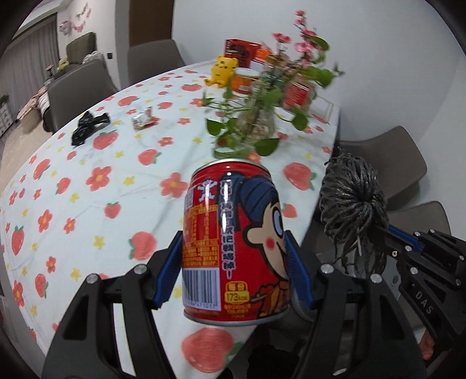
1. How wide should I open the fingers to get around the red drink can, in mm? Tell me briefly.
I'd put it at 59 mm.
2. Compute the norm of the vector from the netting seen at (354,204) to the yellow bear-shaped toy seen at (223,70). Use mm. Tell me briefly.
That's roughly 654 mm.
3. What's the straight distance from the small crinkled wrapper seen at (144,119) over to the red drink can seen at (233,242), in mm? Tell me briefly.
My estimate is 435 mm.
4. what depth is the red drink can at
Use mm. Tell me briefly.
It's 84 mm away.
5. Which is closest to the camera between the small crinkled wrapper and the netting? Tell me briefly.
Looks like the netting.
